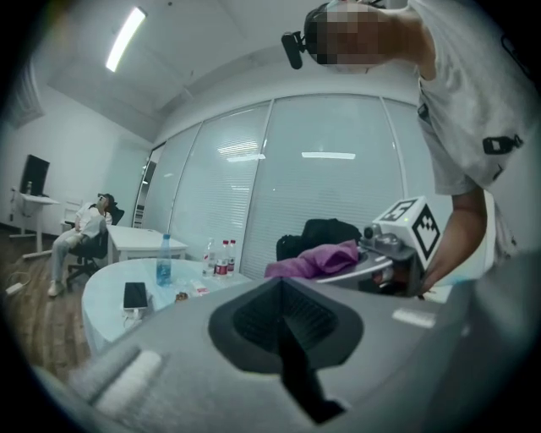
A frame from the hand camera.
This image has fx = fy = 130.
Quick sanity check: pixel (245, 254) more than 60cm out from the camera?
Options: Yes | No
Yes
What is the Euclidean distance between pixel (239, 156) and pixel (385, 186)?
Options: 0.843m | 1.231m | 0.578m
1.231m
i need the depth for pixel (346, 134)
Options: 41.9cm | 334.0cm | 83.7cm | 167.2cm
83.7cm
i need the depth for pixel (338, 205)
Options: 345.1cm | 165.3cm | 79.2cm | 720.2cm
79.2cm
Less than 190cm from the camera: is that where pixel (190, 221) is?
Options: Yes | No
Yes
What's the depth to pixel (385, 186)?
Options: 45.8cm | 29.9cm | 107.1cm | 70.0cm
70.0cm
